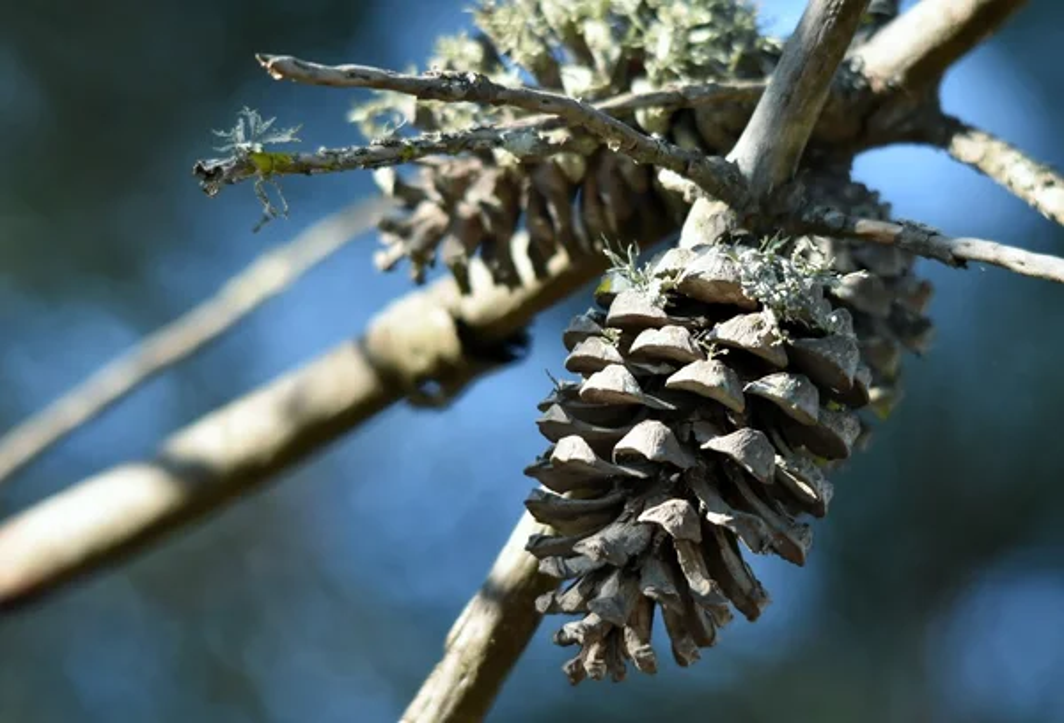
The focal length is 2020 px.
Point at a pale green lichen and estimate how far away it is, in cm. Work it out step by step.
Position in the image: (261, 158)
Edges: (245, 107), (277, 217)
Size in the image = sqrt((277 - 245)^2 + (217 - 107)^2) = 115 px
Actual size: about 2.2 cm
Depth = focal length * actual size / size in the image = 2020 * 2.2 / 115 = 38.6 cm
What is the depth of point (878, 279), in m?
0.523
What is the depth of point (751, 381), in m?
0.430
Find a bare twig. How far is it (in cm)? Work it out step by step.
Position in the image: (529, 101)
Edges: (259, 55), (735, 169)
Size in the image = sqrt((735 - 259)^2 + (169 - 55)^2) = 489 px
Actual size: about 9.9 cm
Depth = focal length * actual size / size in the image = 2020 * 9.9 / 489 = 40.9 cm
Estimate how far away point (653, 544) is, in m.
0.425
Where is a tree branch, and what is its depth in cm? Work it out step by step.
Position in the image: (469, 139)
Edges: (197, 176), (761, 91)
Size in the image = sqrt((761 - 197)^2 + (176 - 91)^2) = 570 px
Actual size: about 11.4 cm
Depth = focal length * actual size / size in the image = 2020 * 11.4 / 570 = 40.4 cm
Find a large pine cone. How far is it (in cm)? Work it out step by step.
Position in the image: (690, 449)
Edges: (580, 679), (779, 257)
Size in the image = sqrt((779 - 580)^2 + (679 - 257)^2) = 467 px
Actual size: about 9.9 cm
Depth = focal length * actual size / size in the image = 2020 * 9.9 / 467 = 42.8 cm
